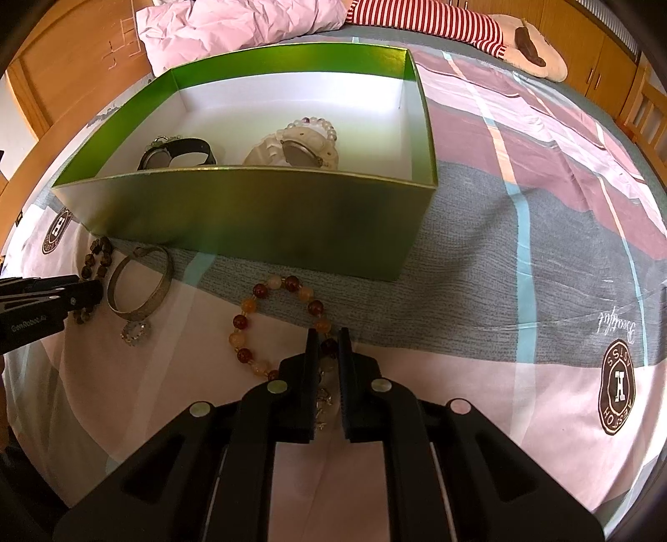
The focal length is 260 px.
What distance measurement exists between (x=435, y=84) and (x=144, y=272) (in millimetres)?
408

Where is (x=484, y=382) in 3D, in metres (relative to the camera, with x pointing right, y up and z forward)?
(0.083, -0.059, 0.109)

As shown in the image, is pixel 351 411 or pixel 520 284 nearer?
pixel 351 411

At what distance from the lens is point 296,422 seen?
2.59 inches

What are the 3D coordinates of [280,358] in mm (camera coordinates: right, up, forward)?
(-25, -43, 122)

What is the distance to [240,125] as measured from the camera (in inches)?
8.73

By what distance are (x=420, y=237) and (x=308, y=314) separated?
83 mm

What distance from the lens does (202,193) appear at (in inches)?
3.81

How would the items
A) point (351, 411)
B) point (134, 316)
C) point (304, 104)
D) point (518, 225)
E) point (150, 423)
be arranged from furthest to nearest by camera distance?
1. point (304, 104)
2. point (518, 225)
3. point (134, 316)
4. point (150, 423)
5. point (351, 411)

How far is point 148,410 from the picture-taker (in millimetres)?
107

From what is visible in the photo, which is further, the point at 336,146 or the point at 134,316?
the point at 336,146

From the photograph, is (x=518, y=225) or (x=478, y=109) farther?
(x=478, y=109)

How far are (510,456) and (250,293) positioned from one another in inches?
5.49

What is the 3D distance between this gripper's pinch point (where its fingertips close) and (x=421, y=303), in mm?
52

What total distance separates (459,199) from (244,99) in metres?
0.254

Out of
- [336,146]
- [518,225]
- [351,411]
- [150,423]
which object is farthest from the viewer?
[336,146]

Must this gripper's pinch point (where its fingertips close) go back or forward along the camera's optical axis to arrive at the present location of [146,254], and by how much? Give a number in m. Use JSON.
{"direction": "forward", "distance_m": 0.027}

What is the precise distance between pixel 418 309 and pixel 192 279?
13.5cm

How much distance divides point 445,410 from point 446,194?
151 mm

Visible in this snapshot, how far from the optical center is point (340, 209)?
0.306 feet

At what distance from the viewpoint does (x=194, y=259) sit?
0.151 metres

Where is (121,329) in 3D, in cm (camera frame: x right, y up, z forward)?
(-14.2, -4.0, 13.0)

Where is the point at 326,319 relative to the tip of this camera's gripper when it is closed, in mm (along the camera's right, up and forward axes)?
(-3, 12, 1)

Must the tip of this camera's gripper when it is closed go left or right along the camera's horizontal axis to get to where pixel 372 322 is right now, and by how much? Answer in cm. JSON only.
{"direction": "right", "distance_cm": 2.1}

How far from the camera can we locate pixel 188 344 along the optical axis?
0.126 m

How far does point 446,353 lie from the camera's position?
0.119 m

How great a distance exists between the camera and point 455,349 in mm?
119
